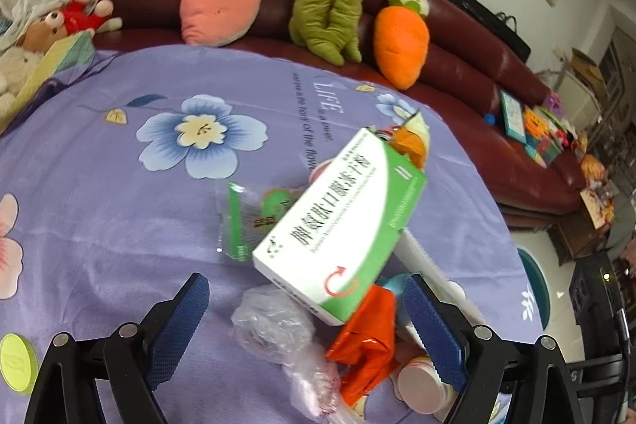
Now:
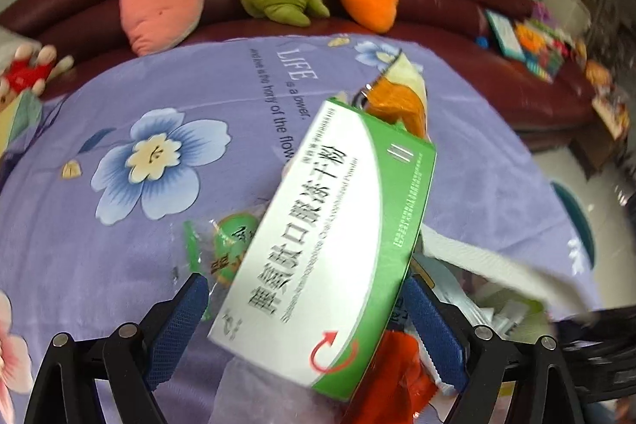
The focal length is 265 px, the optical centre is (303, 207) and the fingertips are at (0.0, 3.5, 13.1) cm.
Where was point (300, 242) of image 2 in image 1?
[332, 205]
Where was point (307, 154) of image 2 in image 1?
[345, 156]
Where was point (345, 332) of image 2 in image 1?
[350, 271]
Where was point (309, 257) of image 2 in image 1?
[336, 215]
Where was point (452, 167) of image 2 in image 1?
[433, 208]
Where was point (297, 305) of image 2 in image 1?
[323, 243]
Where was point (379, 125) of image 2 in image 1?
[393, 153]
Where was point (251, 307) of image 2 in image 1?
[292, 237]
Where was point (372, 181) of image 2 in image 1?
[383, 184]
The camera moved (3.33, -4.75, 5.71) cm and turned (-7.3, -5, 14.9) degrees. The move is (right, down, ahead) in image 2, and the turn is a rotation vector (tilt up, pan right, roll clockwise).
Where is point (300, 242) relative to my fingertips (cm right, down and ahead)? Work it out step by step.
In image 1: (332, 205)
Lens distortion: small
Corrected for the turn = (332, 205) rotated by (7.3, 5, -14.9) degrees = (350, 160)
Disparity in y = 160 - 242 = -82 px
Pixels from centre = 160 - 207 = -47 px
Depth = (focal length · move down - pixels from centre · move ahead) / disparity = (265 · (-4.75) - (-47) · 5.71) / (-82) = (-1258.75 - (-268.37)) / (-82) = -990.38 / (-82) = 12.1 cm
Right of the camera = (x - centre x) · depth / focal length = (300 - 303) · 12.1 / 265 = -0.1 cm
Down from the camera = (y - centre y) · depth / focal length = (242 - 207) · 12.1 / 265 = 1.6 cm
From the fingertips = (right, down, depth) - fingertips = (-0.1, 1.6, 12.1) - (0.0, 3.5, 13.1) = (-0.1, -1.9, -1.0) cm
Between the fingers? no
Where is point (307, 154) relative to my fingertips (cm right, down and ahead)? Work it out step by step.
In image 1: (345, 156)
Lens distortion: small
Corrected for the turn = (345, 156) rotated by (7.3, 5, -14.9) degrees = (351, 106)
Disparity in y = 106 - 154 = -48 px
Pixels from centre = 106 - 207 = -101 px
Depth = (focal length · move down - pixels from centre · move ahead) / disparity = (265 · (-4.75) - (-101) · 5.71) / (-48) = (-1258.75 - (-576.71)) / (-48) = -682.04 / (-48) = 14.2 cm
Right of the camera = (x - centre x) · depth / focal length = (307 - 303) · 14.2 / 265 = 0.2 cm
Down from the camera = (y - centre y) · depth / focal length = (154 - 207) · 14.2 / 265 = -2.8 cm
From the fingertips = (right, down, depth) - fingertips = (0.2, -2.8, 14.2) - (0.0, 3.5, 13.1) = (0.2, -6.3, 1.1) cm
Between the fingers? no
